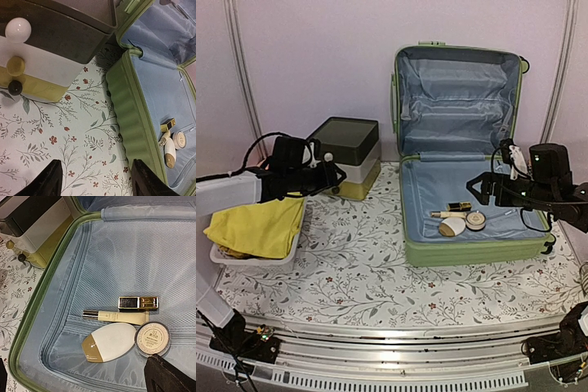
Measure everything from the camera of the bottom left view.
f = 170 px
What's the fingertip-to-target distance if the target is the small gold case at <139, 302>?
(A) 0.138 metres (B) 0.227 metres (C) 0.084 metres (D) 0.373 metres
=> B
